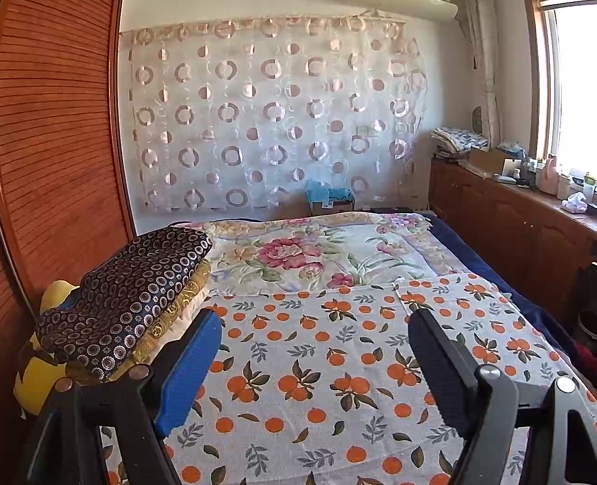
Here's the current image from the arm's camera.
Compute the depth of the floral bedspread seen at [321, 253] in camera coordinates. 1.174 metres.
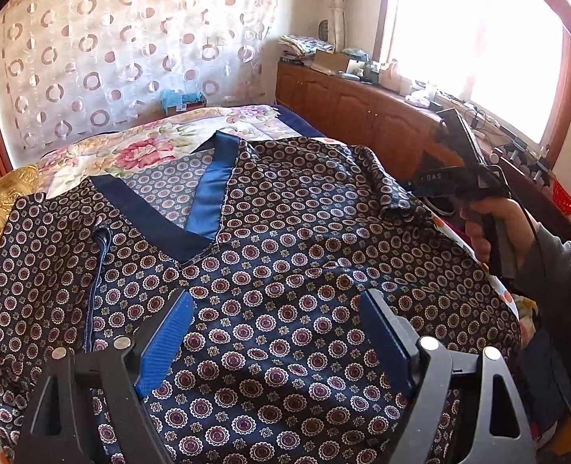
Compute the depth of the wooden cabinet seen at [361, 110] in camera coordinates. 1.377 metres.
